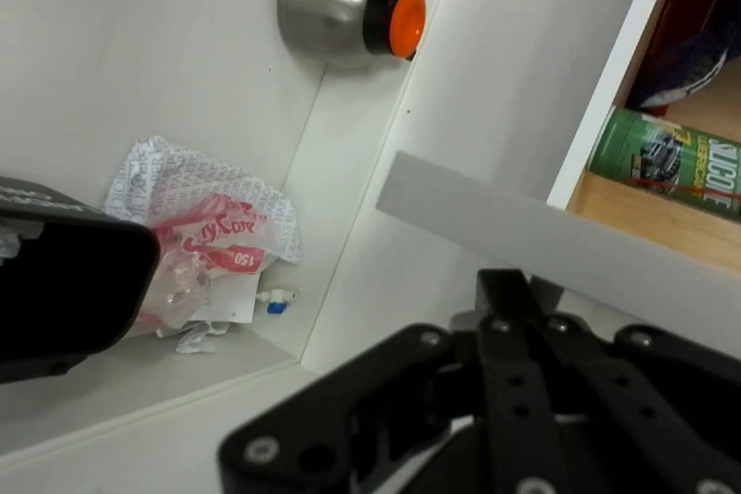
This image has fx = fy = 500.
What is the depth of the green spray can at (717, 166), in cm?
43.3
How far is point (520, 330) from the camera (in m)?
0.125
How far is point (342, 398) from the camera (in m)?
0.098
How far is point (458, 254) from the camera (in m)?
0.812
